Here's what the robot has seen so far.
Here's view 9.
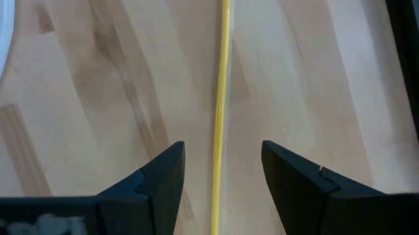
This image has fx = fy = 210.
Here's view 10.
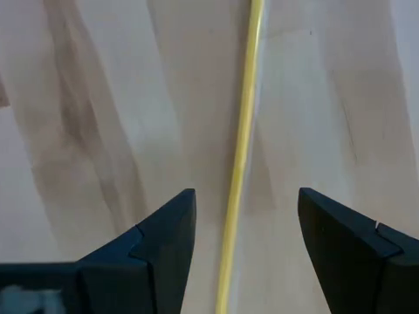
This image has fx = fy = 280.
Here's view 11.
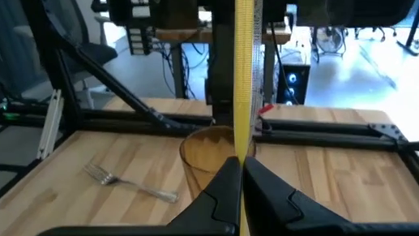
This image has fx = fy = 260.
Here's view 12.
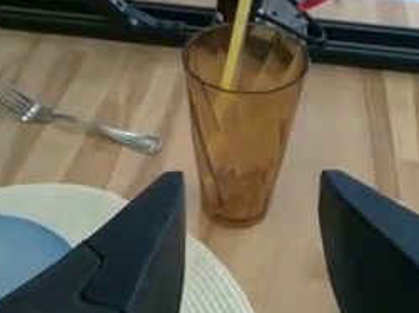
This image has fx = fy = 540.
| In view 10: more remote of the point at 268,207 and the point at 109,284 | the point at 268,207 |
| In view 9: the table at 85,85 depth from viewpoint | 0.166m |
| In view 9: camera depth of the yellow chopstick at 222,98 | 0.175m |
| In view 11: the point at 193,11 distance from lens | 0.148m |
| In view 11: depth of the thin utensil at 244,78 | 0.095m |
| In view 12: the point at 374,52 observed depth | 0.632m |
